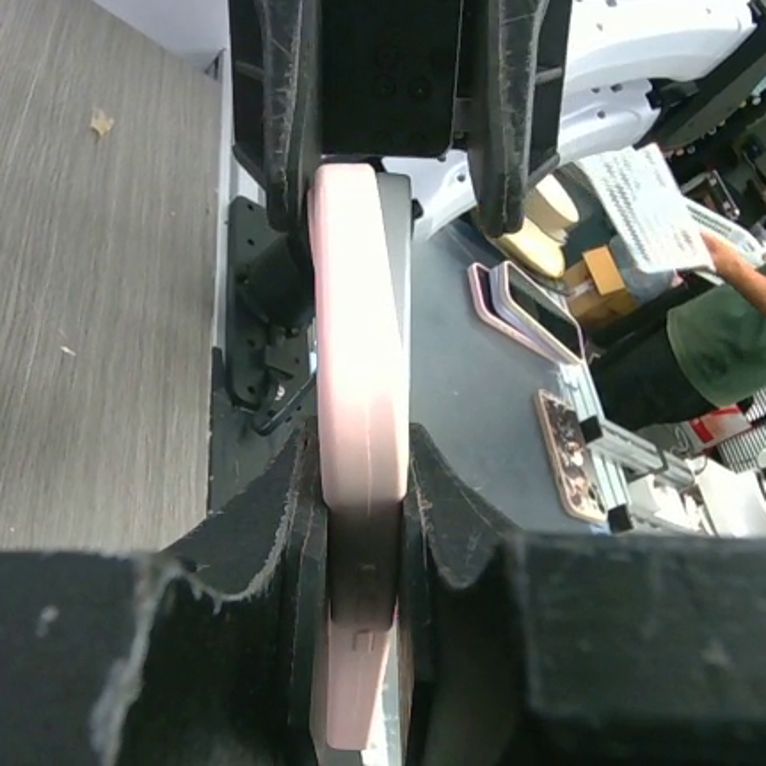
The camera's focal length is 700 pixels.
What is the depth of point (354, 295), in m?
0.10
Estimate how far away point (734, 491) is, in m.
1.04
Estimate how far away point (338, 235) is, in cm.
11.4
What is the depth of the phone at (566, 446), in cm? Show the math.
Actual span ≈ 15.0 cm
Opposite edges: (550, 394), (589, 521)
Apparent span = √((589 − 550)² + (521 − 394)²) = 133 px
Depth = focal length × actual span ÷ apparent span = 700 × 15.0 ÷ 133 = 78.9 cm
